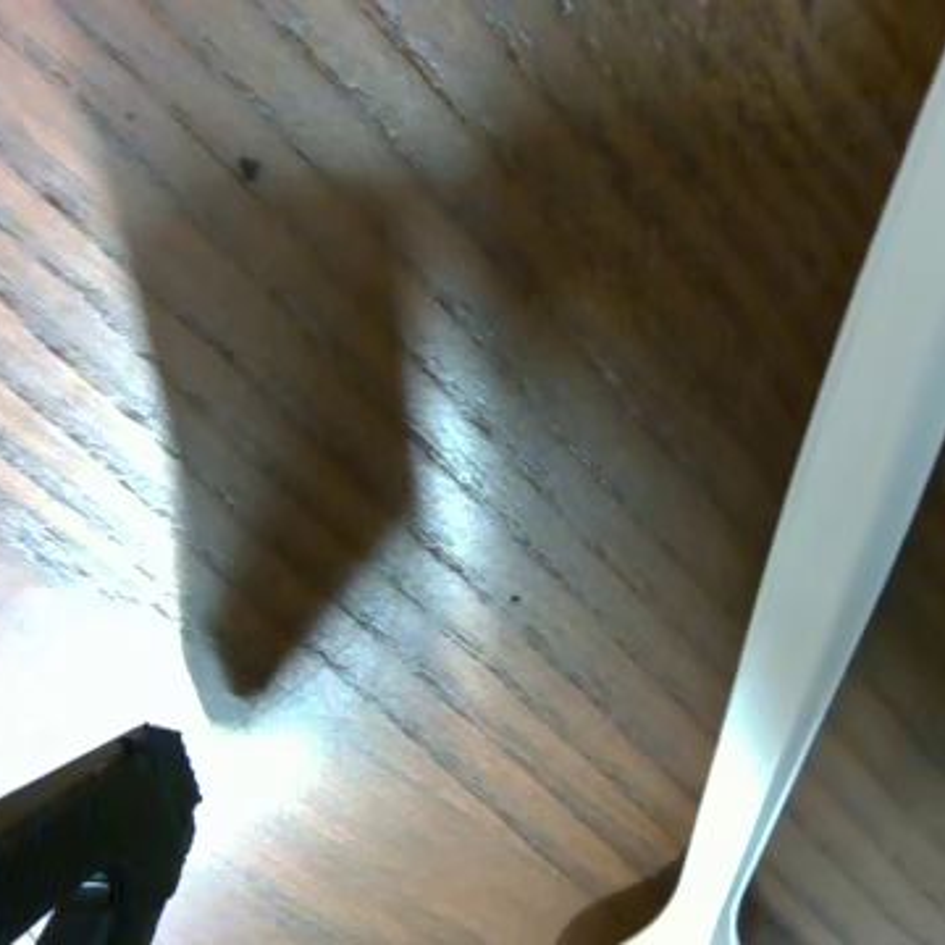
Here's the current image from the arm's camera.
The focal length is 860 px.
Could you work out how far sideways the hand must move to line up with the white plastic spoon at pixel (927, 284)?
2.9 centimeters to the right
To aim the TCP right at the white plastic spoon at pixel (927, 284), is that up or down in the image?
up
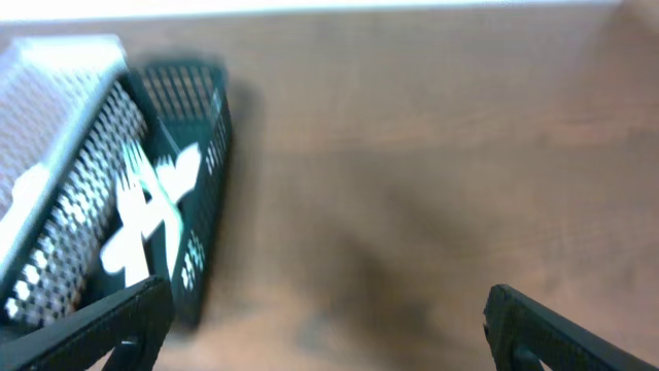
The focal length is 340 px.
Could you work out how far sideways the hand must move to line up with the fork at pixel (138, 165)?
20.4 centimeters to the left
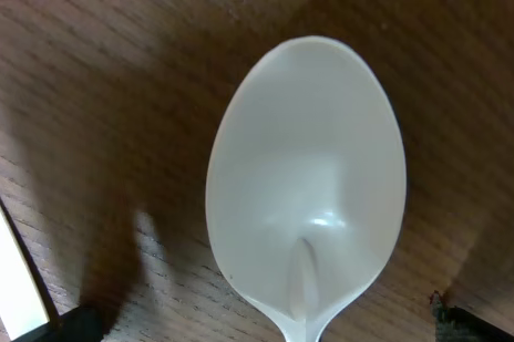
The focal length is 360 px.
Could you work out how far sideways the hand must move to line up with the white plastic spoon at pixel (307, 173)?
0.9 centimeters to the right
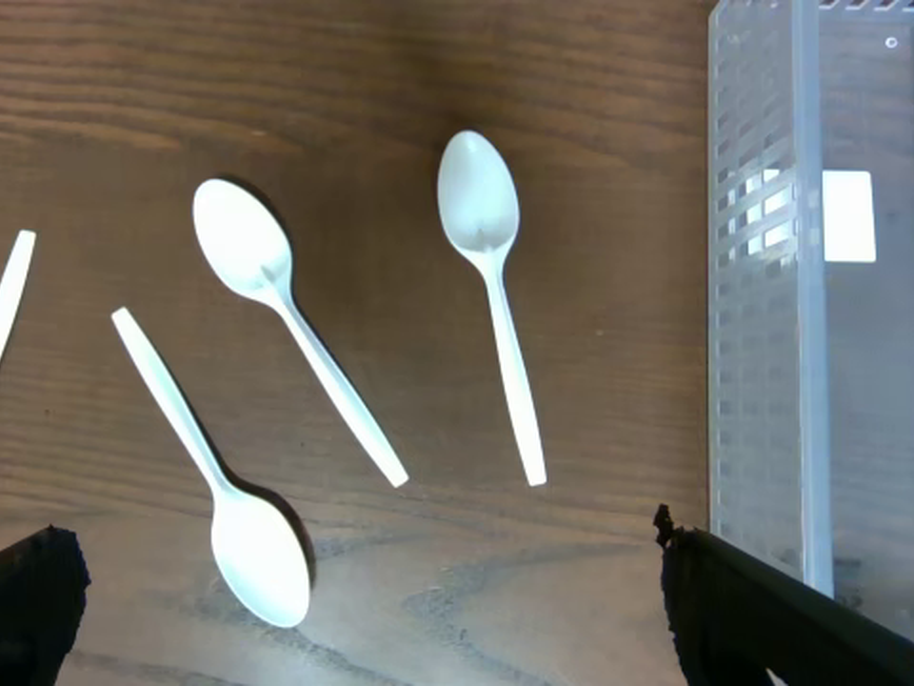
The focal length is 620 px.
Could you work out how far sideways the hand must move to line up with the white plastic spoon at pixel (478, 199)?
5.3 centimeters to the right
